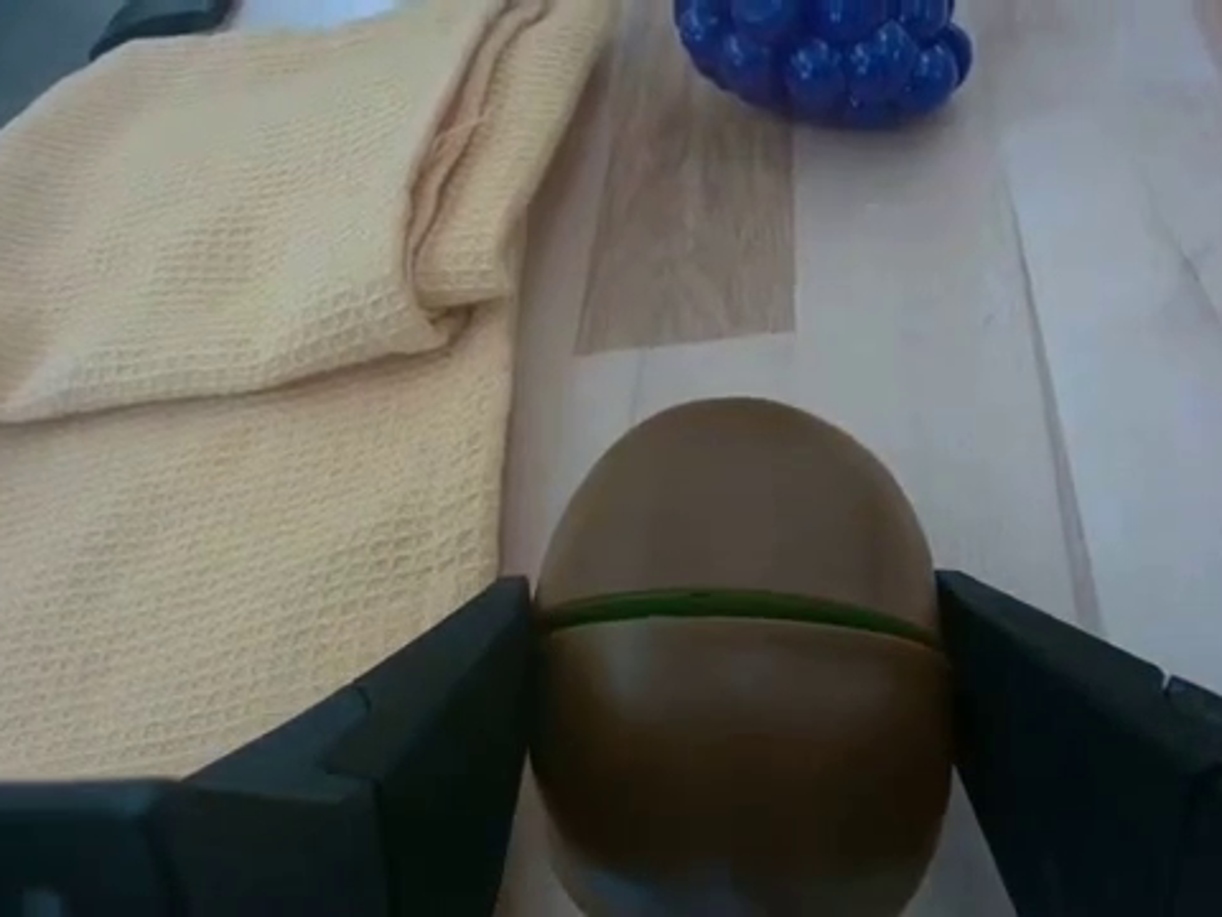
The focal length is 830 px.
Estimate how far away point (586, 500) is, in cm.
10.5
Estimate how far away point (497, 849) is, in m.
0.089
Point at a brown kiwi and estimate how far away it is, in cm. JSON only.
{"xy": [742, 648], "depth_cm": 8.3}
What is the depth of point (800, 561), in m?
0.089
